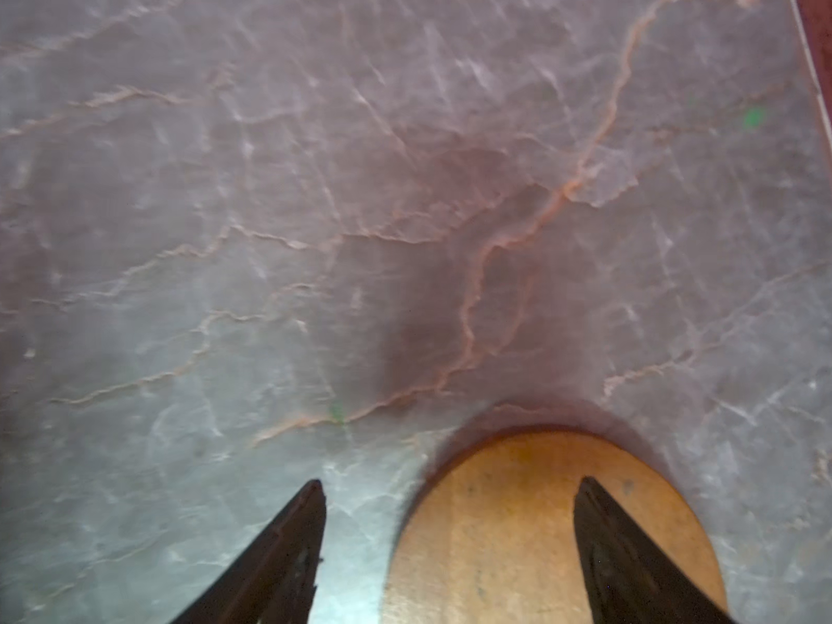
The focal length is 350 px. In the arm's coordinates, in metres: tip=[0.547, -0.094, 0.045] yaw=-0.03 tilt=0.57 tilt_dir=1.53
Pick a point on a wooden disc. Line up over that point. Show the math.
Wooden disc: pixel (487, 555)
Spot straight below the gripper: (440, 480)
Gap right in the image ≈ 0.015 m
Gap up in the image ≈ -0.022 m
Image right, in the arm's axes = (cos(yaw), sin(yaw)) = (cos(-0.03), sin(-0.03)) = (1.000, -0.030)
Image up, in the arm's axes = (-sin(yaw), cos(yaw)) = (0.030, 1.000)
Move = gap right × image right + gap up × image up = 0.015 × (1.000, -0.030) + (-0.022) × (0.030, 1.000) = (0.014, -0.022) m
New position = tip + move = (0.547, -0.094) + (0.014, -0.022) = (0.561, -0.116) m
Length of the move = √(0.014² + (-0.022)²) = 0.026 m
Lined up already (within 0.02 m)? 0.026 ≥ 0.02, so no
